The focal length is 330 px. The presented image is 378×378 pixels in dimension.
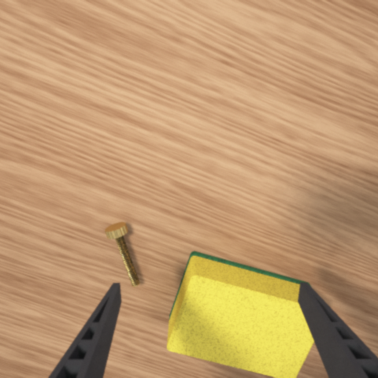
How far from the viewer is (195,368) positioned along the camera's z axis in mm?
259

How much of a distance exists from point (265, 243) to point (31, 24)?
0.20m

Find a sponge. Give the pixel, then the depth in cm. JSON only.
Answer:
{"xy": [239, 318], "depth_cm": 20.5}

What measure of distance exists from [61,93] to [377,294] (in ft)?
0.84

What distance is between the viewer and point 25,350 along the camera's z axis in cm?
25.4

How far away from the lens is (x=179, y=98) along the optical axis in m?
0.20

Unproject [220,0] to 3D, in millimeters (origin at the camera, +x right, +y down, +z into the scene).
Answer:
(18, -106, 185)

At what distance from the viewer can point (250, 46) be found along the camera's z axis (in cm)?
19.2

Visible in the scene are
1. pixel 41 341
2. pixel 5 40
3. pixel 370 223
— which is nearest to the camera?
pixel 5 40

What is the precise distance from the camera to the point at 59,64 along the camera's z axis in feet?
0.64

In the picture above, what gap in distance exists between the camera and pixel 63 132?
206mm

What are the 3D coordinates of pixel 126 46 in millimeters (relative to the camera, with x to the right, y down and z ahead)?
(-36, -83, 192)

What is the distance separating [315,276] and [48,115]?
210 millimetres

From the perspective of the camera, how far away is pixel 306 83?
0.650ft

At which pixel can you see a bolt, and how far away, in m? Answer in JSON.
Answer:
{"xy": [117, 234], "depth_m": 0.211}

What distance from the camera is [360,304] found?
243 millimetres

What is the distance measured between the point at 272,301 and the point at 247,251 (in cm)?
3.9

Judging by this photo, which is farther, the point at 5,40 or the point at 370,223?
the point at 370,223
